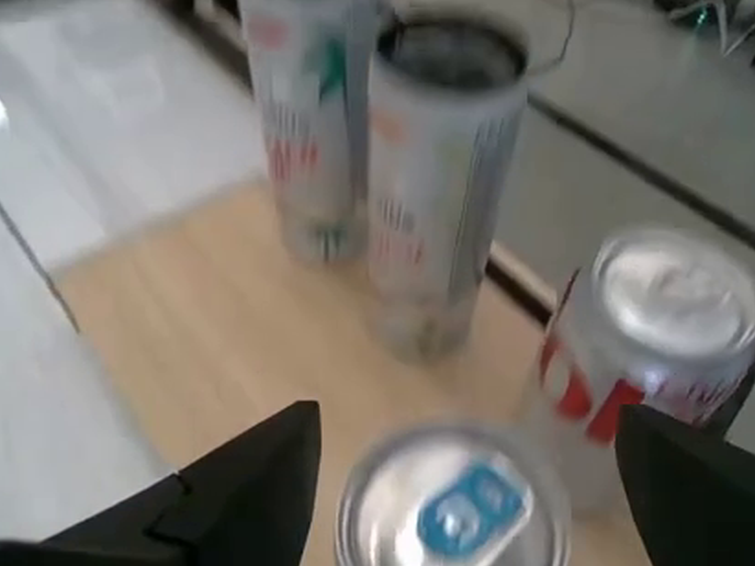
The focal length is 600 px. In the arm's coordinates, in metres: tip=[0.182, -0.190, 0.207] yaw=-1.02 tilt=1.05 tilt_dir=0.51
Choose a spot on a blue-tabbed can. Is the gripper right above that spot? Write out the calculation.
Blue-tabbed can: pixel (452, 532)
Going straight down, the gripper lands at: (449, 504)
Error right in the image ≈ 0.001 m
Error up in the image ≈ -0.006 m
Image right, in the arm's axes = (cos(yaw), sin(yaw)) = (cos(-1.02), sin(-1.02)) = (0.523, -0.852)
Image up, in the arm's axes = (-sin(yaw), cos(yaw)) = (0.852, 0.523)
Move = error right × image right + error up × image up = 0.001 × (0.523, -0.852) + (-0.006) × (0.852, 0.523) = (-0.005, -0.004) m
New position = tip + move = (0.182, -0.190) + (-0.005, -0.004) = (0.177, -0.194) m
Length of the move = √((-0.005)² + (-0.004)²) = 0.006 m
Lined up (within 0.02 m)? 0.006 < 0.02, so yes
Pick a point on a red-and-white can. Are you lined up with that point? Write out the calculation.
Red-and-white can: pixel (651, 351)
Going straight down, the gripper lands at: (449, 504)
Error right in the image ≈ 0.067 m
Error up in the image ≈ 0.055 m
Image right, in the arm's axes = (cos(yaw), sin(yaw)) = (cos(-1.02), sin(-1.02)) = (0.523, -0.852)
Image up, in the arm's axes = (-sin(yaw), cos(yaw)) = (0.852, 0.523)
Move = error right × image right + error up × image up = 0.067 × (0.523, -0.852) + 0.055 × (0.852, 0.523) = (0.082, -0.028) m
New position = tip + move = (0.182, -0.190) + (0.082, -0.028) = (0.264, -0.218) m
Length of the move = √(0.082² + (-0.028)²) = 0.087 m
Lined up (within 0.02 m)? 0.087 ≥ 0.02, so no
